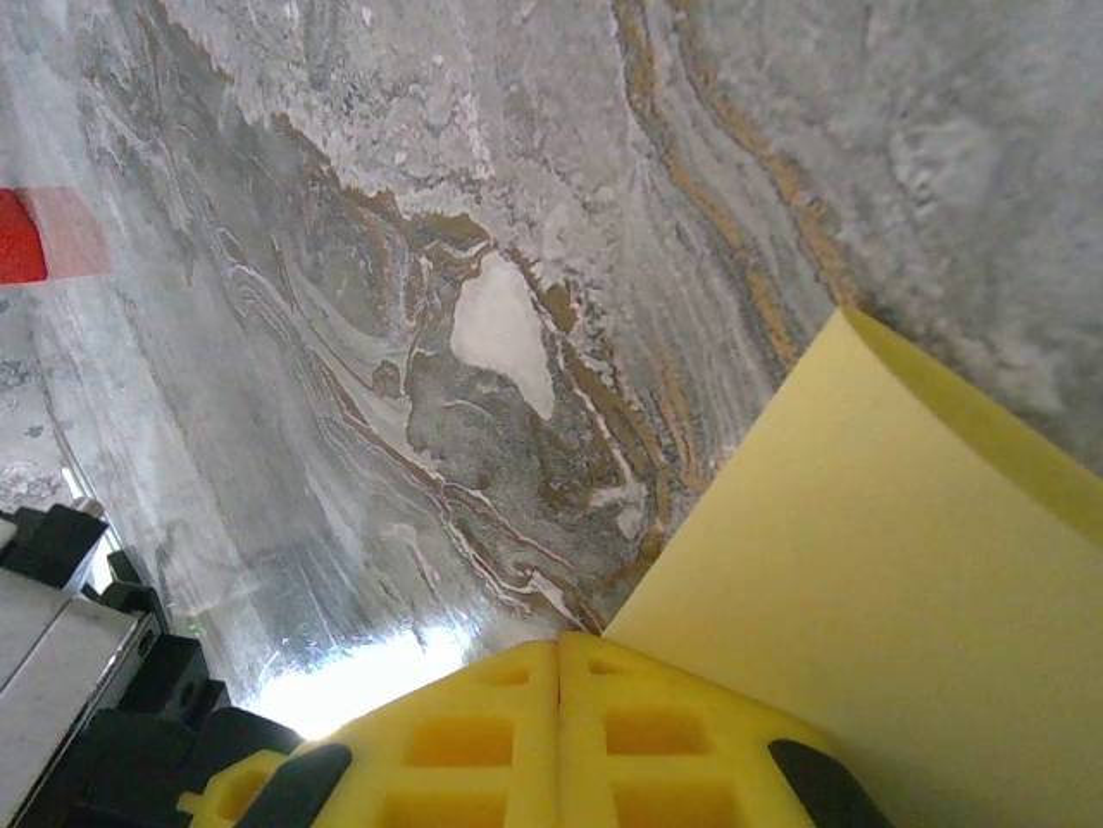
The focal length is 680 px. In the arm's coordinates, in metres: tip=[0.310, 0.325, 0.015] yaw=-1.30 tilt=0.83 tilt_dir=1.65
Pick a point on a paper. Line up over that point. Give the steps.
Paper: pixel (886, 573)
Spot straight below the gripper: (573, 662)
Gap right in the image ≈ 0.040 m
Gap up in the image ≈ 0.031 m
Image right, in the arm's axes = (cos(yaw), sin(yaw)) = (cos(-1.30), sin(-1.30)) = (0.267, -0.964)
Image up, in the arm's axes = (-sin(yaw), cos(yaw)) = (0.964, 0.267)
Move = gap right × image right + gap up × image up = 0.040 × (0.267, -0.964) + 0.031 × (0.964, 0.267) = (0.041, -0.030) m
Target = tip + move = (0.310, 0.325) + (0.041, -0.030) = (0.351, 0.295) m
Distance to move = √(0.041² + (-0.030)²) = 0.051 m
Lined up already (within 0.02 m)? 0.051 ≥ 0.02, so no
